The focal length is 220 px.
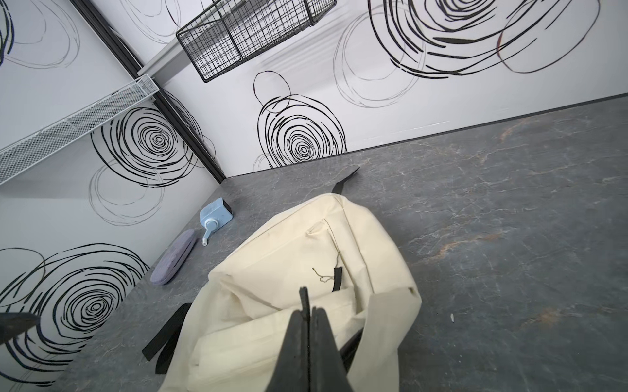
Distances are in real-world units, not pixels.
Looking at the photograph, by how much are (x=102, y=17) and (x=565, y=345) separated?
1.155 m

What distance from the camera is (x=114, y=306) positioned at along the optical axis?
25.21 inches

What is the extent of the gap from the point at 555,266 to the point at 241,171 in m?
0.886

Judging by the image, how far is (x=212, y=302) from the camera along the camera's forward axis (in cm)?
35.4

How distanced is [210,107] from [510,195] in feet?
2.744

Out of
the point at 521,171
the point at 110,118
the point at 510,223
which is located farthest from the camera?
the point at 110,118

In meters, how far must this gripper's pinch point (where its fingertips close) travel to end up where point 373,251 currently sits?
0.217

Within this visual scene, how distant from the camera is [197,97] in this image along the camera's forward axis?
0.763 metres

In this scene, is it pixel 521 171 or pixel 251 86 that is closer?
pixel 521 171

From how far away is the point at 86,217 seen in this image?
0.608m

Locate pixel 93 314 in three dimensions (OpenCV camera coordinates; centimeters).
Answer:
(-58.9, 30.7, 60.1)

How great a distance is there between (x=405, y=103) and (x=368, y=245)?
38.5 centimetres

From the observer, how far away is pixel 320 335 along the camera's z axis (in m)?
0.076

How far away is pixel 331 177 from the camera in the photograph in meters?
0.575

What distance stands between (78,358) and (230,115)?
71.4 centimetres

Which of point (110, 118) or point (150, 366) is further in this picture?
point (110, 118)

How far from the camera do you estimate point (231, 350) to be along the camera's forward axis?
0.833 feet

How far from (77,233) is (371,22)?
2.895 ft

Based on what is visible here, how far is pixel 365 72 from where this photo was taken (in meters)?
0.521

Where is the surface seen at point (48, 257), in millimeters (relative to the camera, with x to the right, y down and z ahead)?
(-646, 146, 546)

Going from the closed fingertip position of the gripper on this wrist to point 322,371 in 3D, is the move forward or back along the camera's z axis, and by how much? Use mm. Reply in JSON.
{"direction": "back", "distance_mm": 33}

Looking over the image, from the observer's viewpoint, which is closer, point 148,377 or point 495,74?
point 148,377

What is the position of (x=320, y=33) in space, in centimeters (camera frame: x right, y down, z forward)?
(2.9, -34.8, 50.7)

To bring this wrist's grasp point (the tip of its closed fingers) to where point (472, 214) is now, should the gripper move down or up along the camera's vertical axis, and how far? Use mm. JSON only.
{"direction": "up", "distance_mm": 22}

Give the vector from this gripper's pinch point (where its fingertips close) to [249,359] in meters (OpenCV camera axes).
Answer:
(-0.065, 0.119, 0.147)

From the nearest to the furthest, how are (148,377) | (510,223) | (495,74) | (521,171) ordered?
(510,223) < (521,171) < (148,377) < (495,74)

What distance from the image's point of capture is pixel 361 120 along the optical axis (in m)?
0.596
